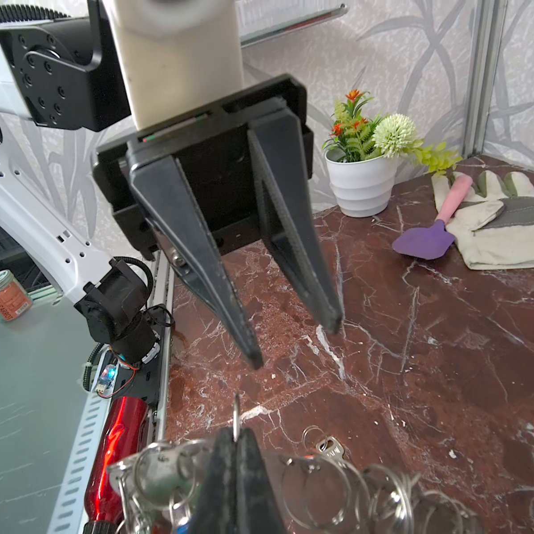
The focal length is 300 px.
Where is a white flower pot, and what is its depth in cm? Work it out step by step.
Location: (362, 180)
Opposite edges: (354, 217), (362, 161)
Span in the image = sqrt((362 - 354)^2 + (217 - 161)^2) = 57 px
Real span ≈ 10.9 cm
Distance from the camera = focal length * real span / span in the image = 300 * 10.9 / 57 = 57.4 cm
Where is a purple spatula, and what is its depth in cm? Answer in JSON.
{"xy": [425, 243], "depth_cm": 47.2}
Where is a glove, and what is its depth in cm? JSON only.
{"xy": [511, 234], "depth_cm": 44.5}
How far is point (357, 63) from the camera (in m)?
0.60
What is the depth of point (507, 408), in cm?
28.9
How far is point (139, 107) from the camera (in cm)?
13.3
